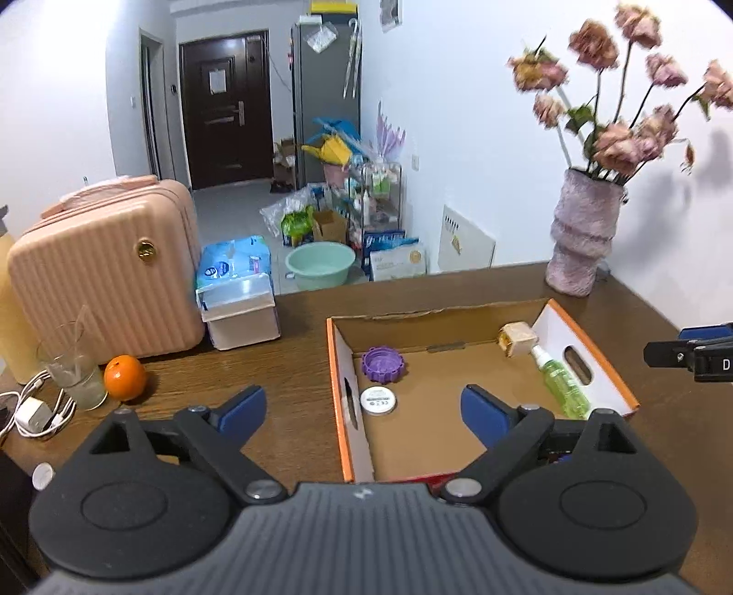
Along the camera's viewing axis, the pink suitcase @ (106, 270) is 33 centimetres out.
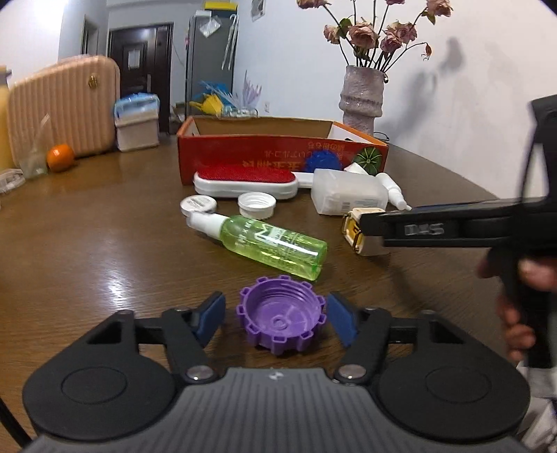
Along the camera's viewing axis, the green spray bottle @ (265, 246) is 19 centimetres out.
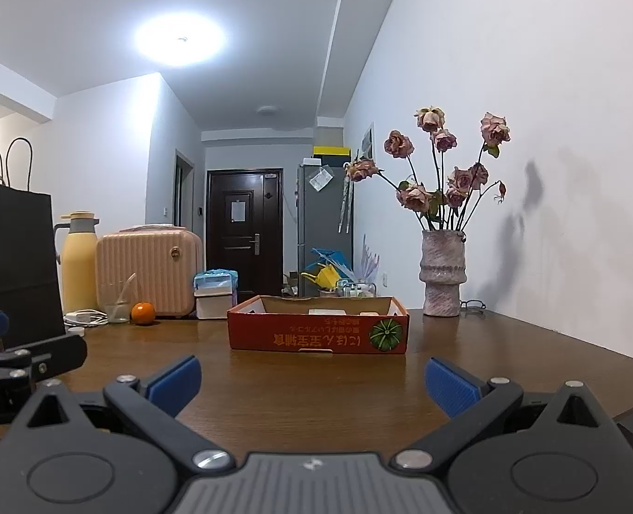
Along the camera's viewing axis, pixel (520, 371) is 44 centimetres out.
